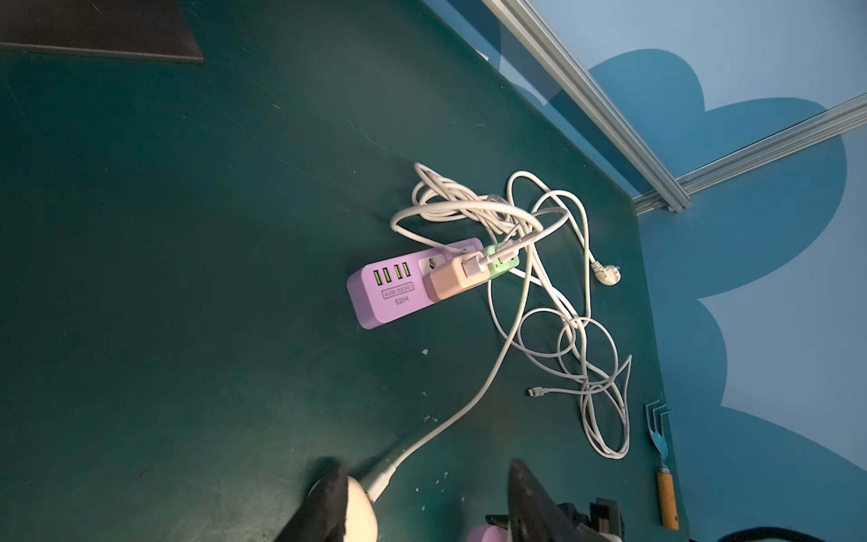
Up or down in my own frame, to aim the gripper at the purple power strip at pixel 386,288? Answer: Down.
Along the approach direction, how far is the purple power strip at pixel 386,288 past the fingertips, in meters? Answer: Approximately 0.167 meters.
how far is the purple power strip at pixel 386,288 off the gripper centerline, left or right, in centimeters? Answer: Left: 3.4 centimeters.
